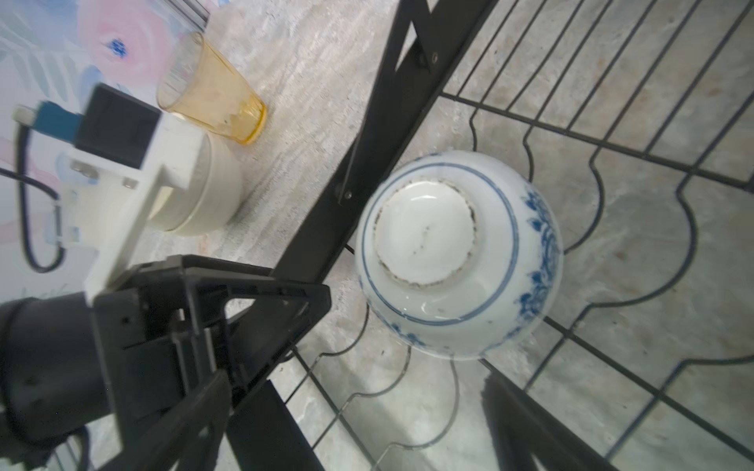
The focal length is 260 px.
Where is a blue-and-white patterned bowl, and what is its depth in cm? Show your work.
Location: (459, 246)
Edge pixels: (364, 293), (551, 214)
Apparent span = sqrt((551 - 364)^2 + (293 - 214)^2) = 203 px
Actual span ≈ 9.0 cm
Depth = focal length * actual span / apparent span = 260 * 9.0 / 203 = 11.5 cm
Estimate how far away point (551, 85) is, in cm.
17.9
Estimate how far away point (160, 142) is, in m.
0.126
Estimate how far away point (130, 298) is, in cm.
9.8
